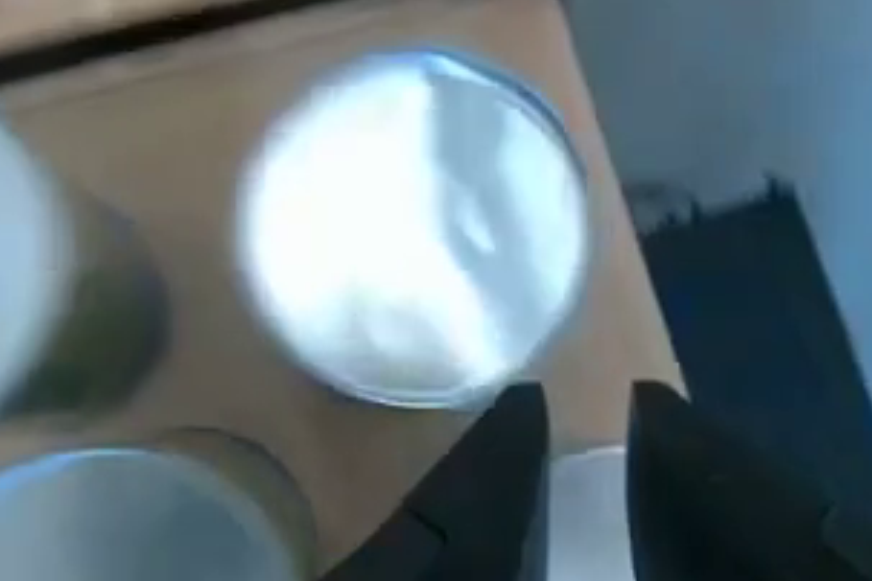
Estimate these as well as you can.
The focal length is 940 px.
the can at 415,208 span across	68 millimetres
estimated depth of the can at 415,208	180 millimetres
